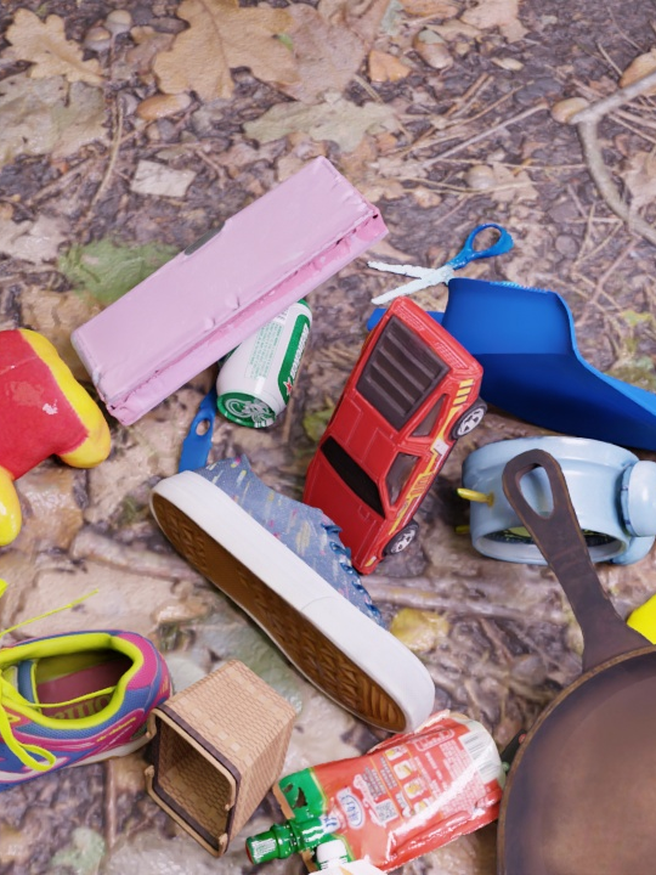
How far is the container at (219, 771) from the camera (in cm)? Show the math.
Edge pixels: (269, 686), (165, 812)
Physical span parallel to the image plane: about 9.4 cm
Span in pixels = sqrt((269 - 165)^2 + (812 - 686)^2) = 163 px
Focal length: about 1110 px
Distance from the camera = focal length * physical span / span in pixels = 1110 * 9.4 / 163 = 64.0 cm
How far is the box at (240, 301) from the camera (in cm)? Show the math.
Edge pixels: (94, 387), (359, 191)
Physical span parallel to the image plane: about 23.4 cm
Span in pixels = sqrt((359 - 94)^2 + (387 - 191)^2) = 330 px
Distance from the camera = focal length * physical span / span in pixels = 1110 * 23.4 / 330 = 78.7 cm
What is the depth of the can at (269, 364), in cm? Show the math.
Edge pixels: (302, 300), (256, 428)
Physical span parallel to the image plane: about 9.9 cm
Span in pixels = sqrt((302 - 256)^2 + (428 - 300)^2) = 136 px
Distance from the camera = focal length * physical span / span in pixels = 1110 * 9.9 / 136 = 80.8 cm
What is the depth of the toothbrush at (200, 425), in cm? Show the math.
Edge pixels: (210, 388), (191, 470)
Physical span parallel to the image plane: about 6.1 cm
Span in pixels = sqrt((210 - 191)^2 + (470 - 388)^2) = 84 px
Distance from the camera = focal length * physical span / span in pixels = 1110 * 6.1 / 84 = 80.6 cm
